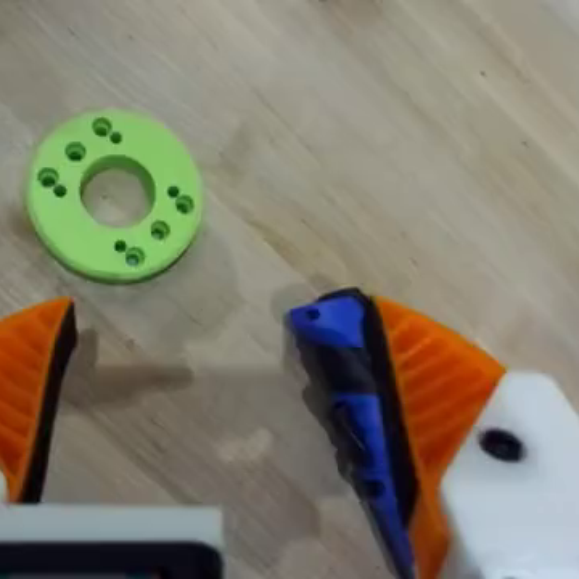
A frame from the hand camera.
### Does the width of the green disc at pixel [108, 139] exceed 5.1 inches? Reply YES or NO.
NO.

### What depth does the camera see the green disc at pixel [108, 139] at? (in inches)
Close to 12 inches.

